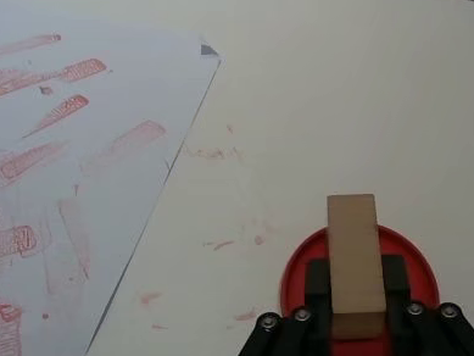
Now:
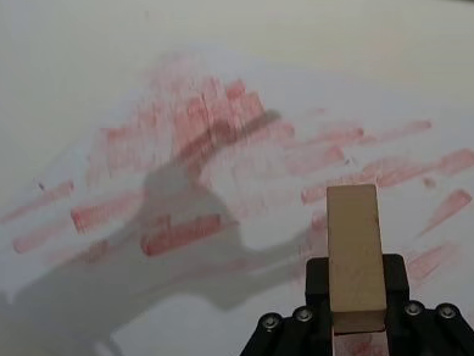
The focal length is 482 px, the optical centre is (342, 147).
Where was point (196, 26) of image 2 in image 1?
out of view
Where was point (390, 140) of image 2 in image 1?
[11, 53]
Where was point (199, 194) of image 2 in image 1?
out of view
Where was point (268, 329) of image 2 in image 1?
on the gripper
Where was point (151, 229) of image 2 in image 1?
out of view
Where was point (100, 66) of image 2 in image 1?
out of view
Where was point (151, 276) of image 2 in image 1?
out of view
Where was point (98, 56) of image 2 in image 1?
out of view
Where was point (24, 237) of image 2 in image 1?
out of view
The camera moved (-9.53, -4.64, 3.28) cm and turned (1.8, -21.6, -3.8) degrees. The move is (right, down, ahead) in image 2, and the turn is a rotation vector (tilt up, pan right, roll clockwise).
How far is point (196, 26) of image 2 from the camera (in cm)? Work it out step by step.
Same point in image 1: out of view, so can't triangulate
Estimated depth ~ 35.9 cm
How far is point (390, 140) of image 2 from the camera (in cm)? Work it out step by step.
Same point in image 1: (11, 53)
Lens distortion: small
With the camera's turn undone = (11, 53) rotated by (-1.8, 21.6, 3.8) degrees = (238, 69)
Disparity in x = 238 - 390 = -152 px
Pixels from centre = 238 - 342 = -104 px
Depth = (focal length * move right - pixels from centre * move ahead) / disparity = (482 * (-9.53) - (-104) * 3.28) / (-152) = (-4593.46 - (-341.12)) / (-152) = -4252.34 / (-152) = 28.0 cm
